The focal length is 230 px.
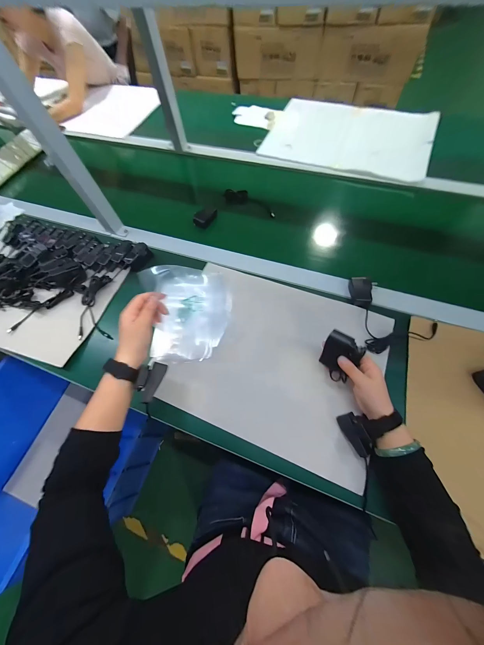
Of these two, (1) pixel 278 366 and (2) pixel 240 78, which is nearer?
(1) pixel 278 366

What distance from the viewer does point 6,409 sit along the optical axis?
802mm

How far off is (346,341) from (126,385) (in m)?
0.385

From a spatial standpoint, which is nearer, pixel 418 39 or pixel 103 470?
pixel 103 470

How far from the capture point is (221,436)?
18.06 inches

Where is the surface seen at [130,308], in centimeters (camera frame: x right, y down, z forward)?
(-19.4, -2.4, 40.0)

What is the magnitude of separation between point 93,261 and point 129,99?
1.050m

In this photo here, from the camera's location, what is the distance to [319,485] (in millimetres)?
401

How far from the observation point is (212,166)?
1.125 meters

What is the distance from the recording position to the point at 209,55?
5.864 feet

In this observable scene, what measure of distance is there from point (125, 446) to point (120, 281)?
60.6 cm

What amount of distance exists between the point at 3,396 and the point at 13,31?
1401mm

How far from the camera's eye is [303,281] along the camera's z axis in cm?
67.7

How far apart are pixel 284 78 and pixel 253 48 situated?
29.4 cm

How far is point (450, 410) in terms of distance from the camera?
1.499ft

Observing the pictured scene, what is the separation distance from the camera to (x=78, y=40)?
96.5 cm

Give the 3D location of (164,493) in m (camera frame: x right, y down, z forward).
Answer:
(-0.341, 0.754, 1.017)

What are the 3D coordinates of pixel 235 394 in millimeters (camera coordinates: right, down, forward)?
(-13, 150, 478)

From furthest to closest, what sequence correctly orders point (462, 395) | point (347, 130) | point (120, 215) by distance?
point (347, 130), point (120, 215), point (462, 395)

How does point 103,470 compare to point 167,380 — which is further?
point 167,380

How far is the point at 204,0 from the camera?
62.28 inches

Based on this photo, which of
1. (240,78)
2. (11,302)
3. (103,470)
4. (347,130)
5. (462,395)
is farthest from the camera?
(240,78)

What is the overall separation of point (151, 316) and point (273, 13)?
231.8 cm
